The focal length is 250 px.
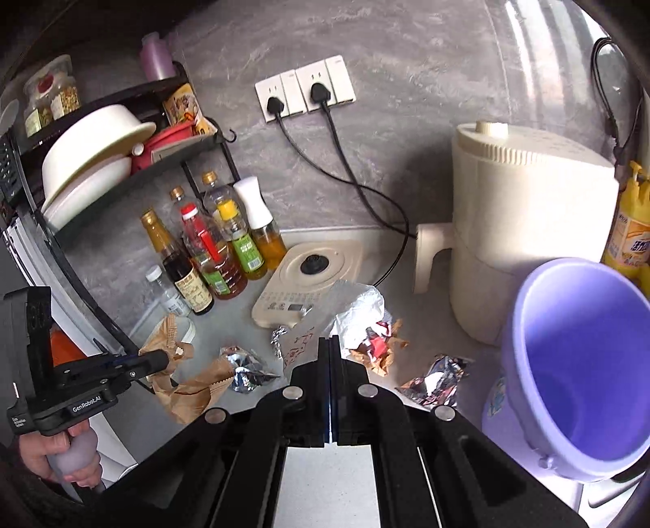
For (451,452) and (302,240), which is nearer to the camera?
(451,452)

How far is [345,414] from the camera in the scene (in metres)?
0.07

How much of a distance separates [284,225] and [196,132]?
12.07 inches

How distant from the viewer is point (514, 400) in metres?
0.11

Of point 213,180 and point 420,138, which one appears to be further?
point 213,180

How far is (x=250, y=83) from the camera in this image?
0.35 meters

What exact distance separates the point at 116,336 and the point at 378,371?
347 mm

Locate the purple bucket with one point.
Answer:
(585,365)

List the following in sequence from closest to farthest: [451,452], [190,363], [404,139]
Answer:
[451,452], [404,139], [190,363]

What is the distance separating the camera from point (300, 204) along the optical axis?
1.697 ft

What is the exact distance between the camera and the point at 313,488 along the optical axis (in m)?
0.21

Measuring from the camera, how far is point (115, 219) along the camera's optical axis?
0.38 m

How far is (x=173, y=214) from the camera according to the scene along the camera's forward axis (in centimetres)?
47.6

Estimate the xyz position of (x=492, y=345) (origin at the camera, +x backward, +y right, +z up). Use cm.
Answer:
(-27.8, 23.1, -9.3)

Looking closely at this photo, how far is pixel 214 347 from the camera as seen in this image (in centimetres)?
41.8

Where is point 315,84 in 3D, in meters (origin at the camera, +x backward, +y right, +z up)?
(-0.316, -0.014, 0.316)

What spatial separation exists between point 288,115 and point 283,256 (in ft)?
0.99

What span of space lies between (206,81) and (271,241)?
402 mm
